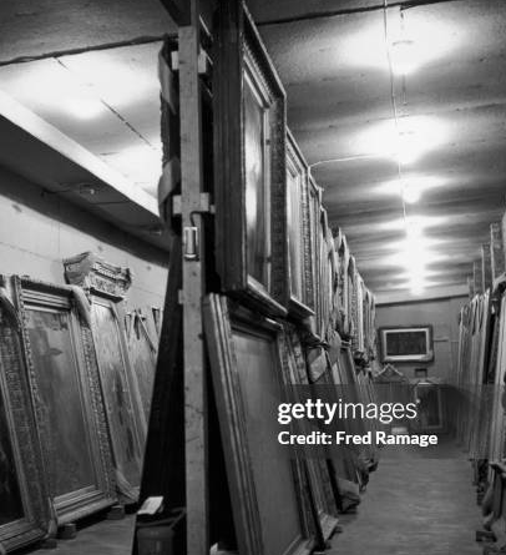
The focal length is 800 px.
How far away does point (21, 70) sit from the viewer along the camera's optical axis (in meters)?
6.01

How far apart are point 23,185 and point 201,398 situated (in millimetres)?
4987

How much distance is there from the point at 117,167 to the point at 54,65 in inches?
105

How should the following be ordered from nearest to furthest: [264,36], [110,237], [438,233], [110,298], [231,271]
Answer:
[231,271], [264,36], [110,298], [110,237], [438,233]

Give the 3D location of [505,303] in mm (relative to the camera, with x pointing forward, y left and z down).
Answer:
(8238, -2585, 270)

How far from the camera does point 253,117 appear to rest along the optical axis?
4.60m

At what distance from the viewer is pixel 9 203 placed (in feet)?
24.6

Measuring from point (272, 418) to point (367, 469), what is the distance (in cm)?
483

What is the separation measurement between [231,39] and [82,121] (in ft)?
11.7

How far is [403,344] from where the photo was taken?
2418 cm

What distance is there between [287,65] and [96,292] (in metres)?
3.01

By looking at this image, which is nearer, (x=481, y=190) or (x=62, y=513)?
(x=62, y=513)

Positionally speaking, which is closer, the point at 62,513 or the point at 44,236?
the point at 62,513

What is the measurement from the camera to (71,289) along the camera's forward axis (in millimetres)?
7030

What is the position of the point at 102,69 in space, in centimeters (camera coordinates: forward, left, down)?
(612, 116, -160)

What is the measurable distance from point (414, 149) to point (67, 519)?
214 inches

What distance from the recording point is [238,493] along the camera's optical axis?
3.43m

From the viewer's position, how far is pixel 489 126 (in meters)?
8.26

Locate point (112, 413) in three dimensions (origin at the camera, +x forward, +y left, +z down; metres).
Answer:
(7.25, 1.29, 1.25)

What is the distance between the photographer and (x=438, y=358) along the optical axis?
24.1 m

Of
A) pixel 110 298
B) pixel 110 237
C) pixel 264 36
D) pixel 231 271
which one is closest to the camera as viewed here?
pixel 231 271

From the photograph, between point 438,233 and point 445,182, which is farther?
point 438,233

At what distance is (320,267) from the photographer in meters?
7.77
